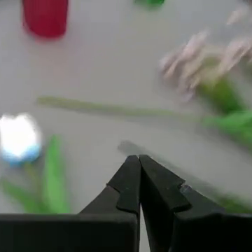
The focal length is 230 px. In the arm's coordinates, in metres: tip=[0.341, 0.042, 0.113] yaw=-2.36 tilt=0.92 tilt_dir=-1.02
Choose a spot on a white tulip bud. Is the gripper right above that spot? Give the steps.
White tulip bud: pixel (19, 137)
Spot straight below the gripper: (89, 214)
Error right in the image ≈ -0.072 m
Error up in the image ≈ 0.057 m
Image right, in the arm's axes = (cos(yaw), sin(yaw)) = (cos(-2.36), sin(-2.36)) = (-0.710, -0.704)
Image up, in the arm's axes = (-sin(yaw), cos(yaw)) = (0.704, -0.710)
Move = error right * image right + error up * image up = -0.072 * (-0.710, -0.704) + 0.057 * (0.704, -0.710) = (0.091, 0.010) m
Goal = tip + move = (0.341, 0.042) + (0.091, 0.010) = (0.432, 0.052) m
Distance to move = sqrt(0.091^2 + 0.010^2) = 0.092 m
Lined up (within 0.02 m)? 0.092 >= 0.02, so no
